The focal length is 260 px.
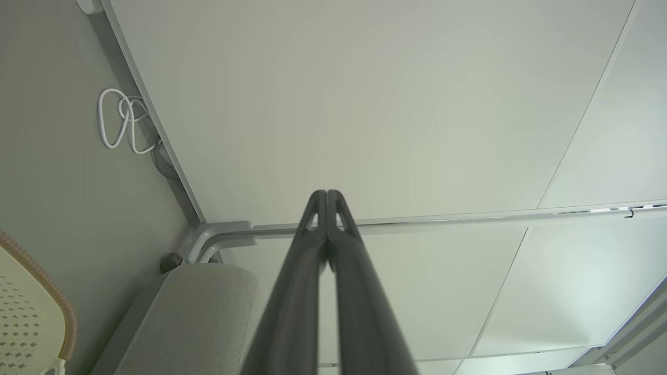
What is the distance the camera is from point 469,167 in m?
0.78

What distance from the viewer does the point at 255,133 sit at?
0.71m

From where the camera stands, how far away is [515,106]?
675 mm

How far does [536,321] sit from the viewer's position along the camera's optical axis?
1263mm

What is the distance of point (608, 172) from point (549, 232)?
0.27 metres

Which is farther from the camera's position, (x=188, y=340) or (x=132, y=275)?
(x=132, y=275)

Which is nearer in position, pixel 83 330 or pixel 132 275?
pixel 83 330

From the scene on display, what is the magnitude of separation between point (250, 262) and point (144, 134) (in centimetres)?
58.6

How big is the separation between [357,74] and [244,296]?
0.59m

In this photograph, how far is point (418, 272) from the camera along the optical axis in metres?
1.04

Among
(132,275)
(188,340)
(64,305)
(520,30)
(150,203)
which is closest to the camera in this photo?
(64,305)

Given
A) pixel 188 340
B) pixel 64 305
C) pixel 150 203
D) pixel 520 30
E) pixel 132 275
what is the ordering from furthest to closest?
1. pixel 150 203
2. pixel 132 275
3. pixel 520 30
4. pixel 188 340
5. pixel 64 305

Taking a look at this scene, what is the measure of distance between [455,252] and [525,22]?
0.77 metres

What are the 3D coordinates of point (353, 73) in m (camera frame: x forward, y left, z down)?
(0.627, -0.048, -0.261)

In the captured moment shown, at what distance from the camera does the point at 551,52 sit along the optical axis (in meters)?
0.60

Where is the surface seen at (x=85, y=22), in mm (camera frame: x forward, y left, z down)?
(545, 565, -360)

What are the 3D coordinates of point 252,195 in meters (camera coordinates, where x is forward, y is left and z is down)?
(0.831, 0.261, 0.050)

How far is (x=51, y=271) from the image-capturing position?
450 mm

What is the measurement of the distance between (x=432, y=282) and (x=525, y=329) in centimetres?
73.9

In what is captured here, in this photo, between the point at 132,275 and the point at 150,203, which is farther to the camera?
the point at 150,203

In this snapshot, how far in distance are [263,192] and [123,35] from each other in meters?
0.53

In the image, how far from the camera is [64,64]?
19.60 inches

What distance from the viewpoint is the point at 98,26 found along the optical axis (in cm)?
58.1
